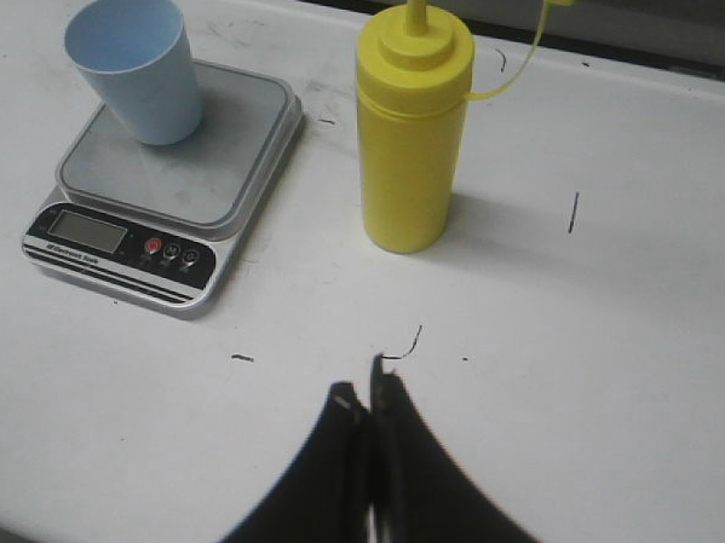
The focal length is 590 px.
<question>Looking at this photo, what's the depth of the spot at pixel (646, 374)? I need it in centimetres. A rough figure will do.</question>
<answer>Roughly 39 centimetres.</answer>
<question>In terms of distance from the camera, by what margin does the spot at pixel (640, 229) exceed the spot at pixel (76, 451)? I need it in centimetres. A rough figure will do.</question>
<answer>Roughly 7 centimetres.</answer>
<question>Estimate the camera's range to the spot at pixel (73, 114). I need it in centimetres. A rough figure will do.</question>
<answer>Roughly 50 centimetres.</answer>
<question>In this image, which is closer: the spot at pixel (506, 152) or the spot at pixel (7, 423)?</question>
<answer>The spot at pixel (7, 423).</answer>
